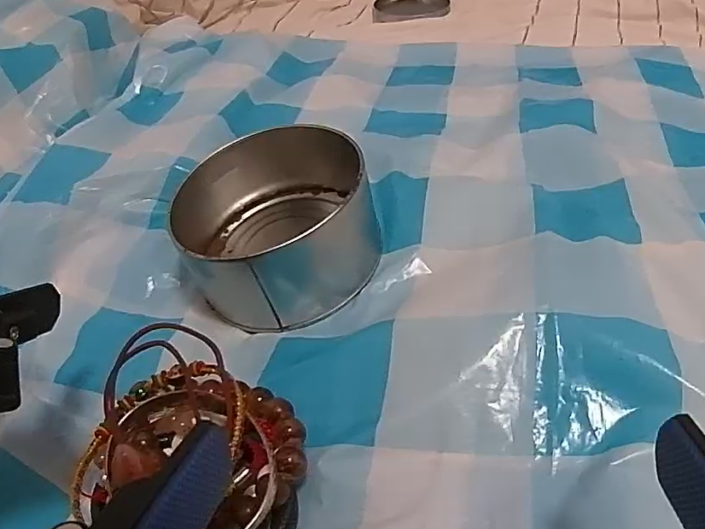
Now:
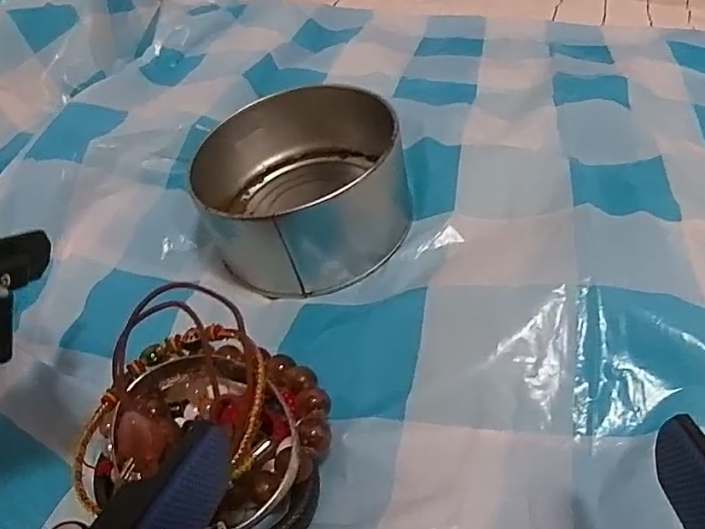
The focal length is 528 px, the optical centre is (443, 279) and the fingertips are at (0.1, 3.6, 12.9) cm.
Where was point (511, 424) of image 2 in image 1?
[474, 447]
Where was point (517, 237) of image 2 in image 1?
[480, 266]
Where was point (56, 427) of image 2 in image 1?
[54, 460]
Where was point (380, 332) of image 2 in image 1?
[350, 363]
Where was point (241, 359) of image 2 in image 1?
[222, 392]
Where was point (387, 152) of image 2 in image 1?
[354, 189]
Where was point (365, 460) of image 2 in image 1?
[338, 484]
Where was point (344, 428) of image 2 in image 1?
[319, 455]
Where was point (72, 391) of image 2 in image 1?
[68, 425]
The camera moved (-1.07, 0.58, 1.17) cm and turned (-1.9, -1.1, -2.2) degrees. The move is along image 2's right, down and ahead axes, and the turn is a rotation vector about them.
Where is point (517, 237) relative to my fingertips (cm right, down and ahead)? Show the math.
Match in image 1: (480, 266)
Lens distortion: small
With the camera's turn undone = (480, 266) rotated by (1.9, 1.1, 2.2) degrees = (491, 250)
Shift in x = 491 - 517 = -26 px
Pixels from centre = 491 - 443 = 48 px
Depth = (focal length × move right - pixels from centre × move ahead) / shift = (528 × (-1.07) - 48 × 1.17) / (-26) = (-564.96 - 56.16) / (-26) = -621.12 / (-26) = 23.9 cm
Right of the camera = (x - centre x) × depth / focal length = (517 - 443) × 23.9 / 528 = 3.3 cm
Down from the camera = (y - centre y) × depth / focal length = (237 - 279) × 23.9 / 528 = -1.9 cm
Offset = (right, down, depth) - fingertips = (3.3, -1.9, 23.9) - (0.1, 3.6, 12.9) = (3.2, -5.5, 11.0) cm
Between the fingers? no
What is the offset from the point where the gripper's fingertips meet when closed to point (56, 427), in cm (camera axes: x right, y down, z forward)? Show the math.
Match in image 1: (54, 460)
Lens distortion: too large to triangulate
Depth ≈ 15.8 cm
Right of the camera ≈ -15.0 cm
Down from the camera ≈ 5.8 cm
Offset = (right, down, depth) - fingertips = (-15.0, 5.8, 15.8) - (0.1, 3.6, 12.9) = (-15.1, 2.2, 2.9) cm
Between the fingers? no
